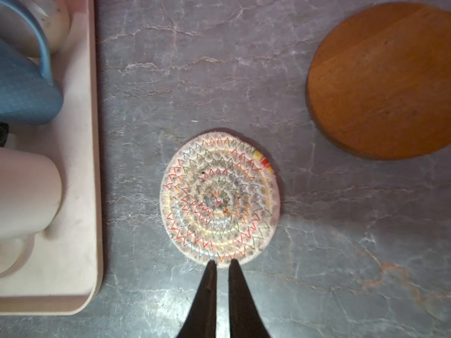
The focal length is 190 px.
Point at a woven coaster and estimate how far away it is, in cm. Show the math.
Position in the image: (220, 191)
Endpoints: (189, 257), (250, 145)
Size in the image = sqrt((250 - 189)^2 + (257 - 145)^2) = 128 px
Real size: about 10.3 cm
Depth = focal length * real size / size in the image = 190 * 10.3 / 128 = 15.3 cm
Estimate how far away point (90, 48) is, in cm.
20.6
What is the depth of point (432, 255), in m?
0.13
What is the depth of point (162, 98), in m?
0.19
